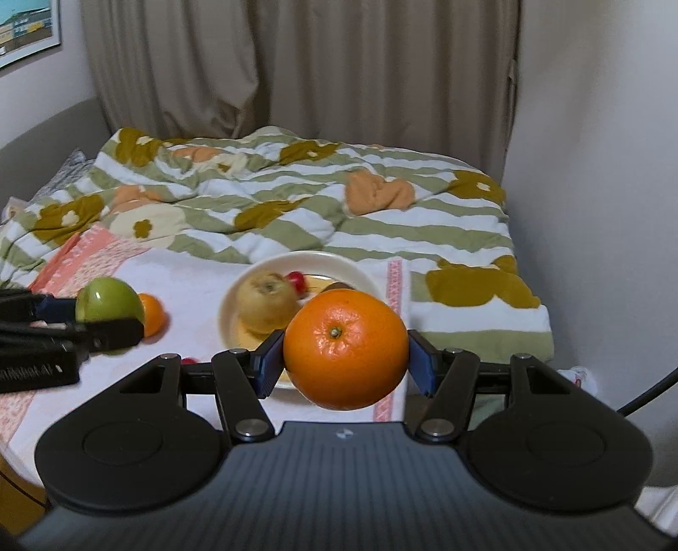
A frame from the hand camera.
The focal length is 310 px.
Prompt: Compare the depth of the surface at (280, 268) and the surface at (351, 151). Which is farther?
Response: The surface at (351, 151).

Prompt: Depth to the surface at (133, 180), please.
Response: 39.6 inches.

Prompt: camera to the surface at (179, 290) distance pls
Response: 16.3 inches.

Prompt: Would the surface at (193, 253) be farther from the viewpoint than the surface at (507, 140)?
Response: No.

